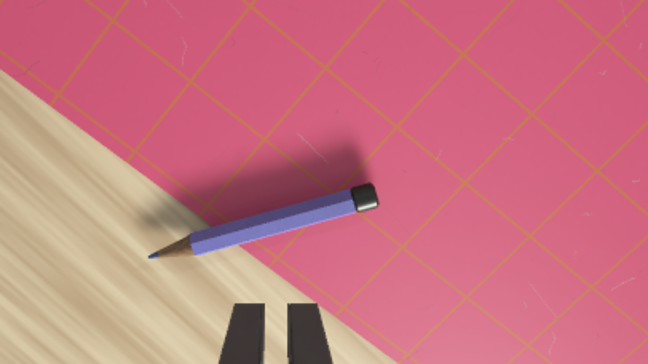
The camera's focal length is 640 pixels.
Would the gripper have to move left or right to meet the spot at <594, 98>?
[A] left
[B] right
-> [B]
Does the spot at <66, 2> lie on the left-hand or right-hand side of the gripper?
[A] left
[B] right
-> [A]
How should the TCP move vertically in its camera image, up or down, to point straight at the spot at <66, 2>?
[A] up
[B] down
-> [A]
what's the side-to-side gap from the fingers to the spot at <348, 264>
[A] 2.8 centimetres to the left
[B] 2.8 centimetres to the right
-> [B]
